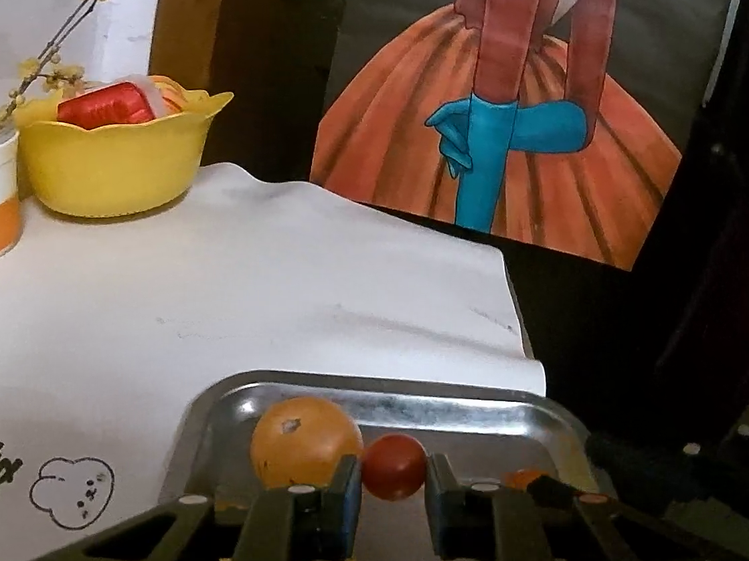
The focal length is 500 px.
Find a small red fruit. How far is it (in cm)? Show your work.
Location: (394, 465)
Edge pixels: (394, 433), (394, 501)
Apparent span = 501 - 433 = 68 px
Real span: about 2.2 cm
Distance = focal length * real span / apparent span = 500 * 2.2 / 68 = 16.2 cm
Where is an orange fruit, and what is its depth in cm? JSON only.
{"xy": [304, 438], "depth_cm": 18.9}
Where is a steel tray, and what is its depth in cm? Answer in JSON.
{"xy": [454, 402], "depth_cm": 25.9}
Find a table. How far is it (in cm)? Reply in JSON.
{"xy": [253, 299], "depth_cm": 33.0}
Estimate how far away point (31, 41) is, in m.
0.31
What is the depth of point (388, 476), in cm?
15.3
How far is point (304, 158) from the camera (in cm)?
72.6
